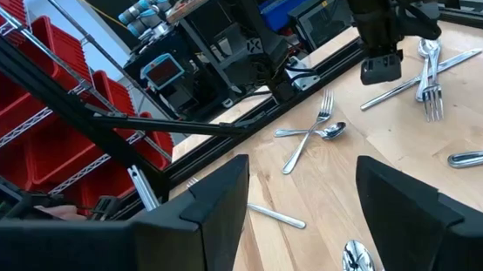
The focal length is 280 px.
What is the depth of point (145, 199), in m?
0.586
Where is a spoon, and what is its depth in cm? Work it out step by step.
Position in the image: (357, 259)
Edge pixels: (343, 255), (370, 255)
Apparent size = 370 - 343 = 27 px
Physical size ~ 3.0 cm
Distance from the camera = focal length * physical size / apparent size = 280 * 3.0 / 27 = 31.1 cm
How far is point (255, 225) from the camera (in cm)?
45.5
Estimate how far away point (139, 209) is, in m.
0.667
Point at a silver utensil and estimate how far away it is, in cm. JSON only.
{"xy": [465, 56], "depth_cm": 48.4}
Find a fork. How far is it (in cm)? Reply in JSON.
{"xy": [325, 111], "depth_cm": 57.2}
